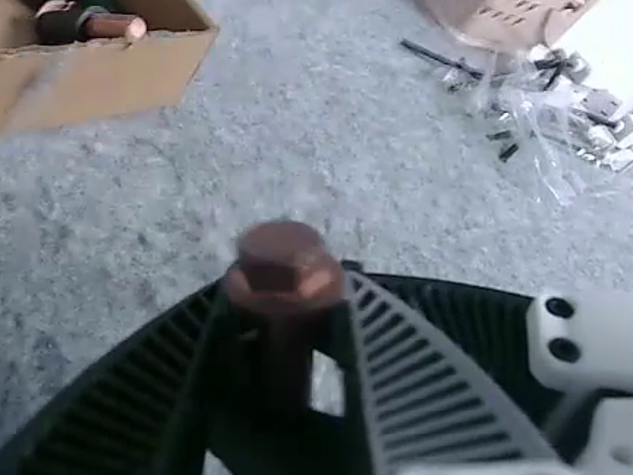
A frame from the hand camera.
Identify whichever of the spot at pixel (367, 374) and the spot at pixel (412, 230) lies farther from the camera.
The spot at pixel (412, 230)
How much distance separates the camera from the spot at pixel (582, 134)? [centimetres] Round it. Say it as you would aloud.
Fifty-seven centimetres
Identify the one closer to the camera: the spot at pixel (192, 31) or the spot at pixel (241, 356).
The spot at pixel (241, 356)
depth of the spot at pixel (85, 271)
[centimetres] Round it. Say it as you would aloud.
Twenty-four centimetres
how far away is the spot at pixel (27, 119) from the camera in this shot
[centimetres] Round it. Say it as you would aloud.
Twenty-five centimetres
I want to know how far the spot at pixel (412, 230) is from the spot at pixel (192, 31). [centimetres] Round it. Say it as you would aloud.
Sixteen centimetres
